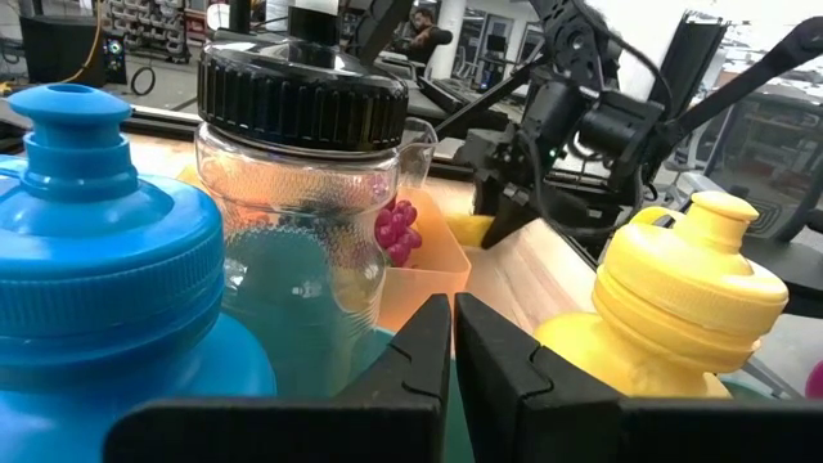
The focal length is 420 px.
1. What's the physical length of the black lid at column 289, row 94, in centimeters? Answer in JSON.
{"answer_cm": 6.2}
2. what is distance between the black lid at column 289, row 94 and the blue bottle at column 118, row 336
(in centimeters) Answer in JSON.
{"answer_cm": 7.1}
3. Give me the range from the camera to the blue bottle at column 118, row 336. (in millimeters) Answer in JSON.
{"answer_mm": 77}
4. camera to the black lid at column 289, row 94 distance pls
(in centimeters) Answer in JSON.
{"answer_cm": 11.3}
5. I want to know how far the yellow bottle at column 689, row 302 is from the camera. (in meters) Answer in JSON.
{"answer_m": 0.118}
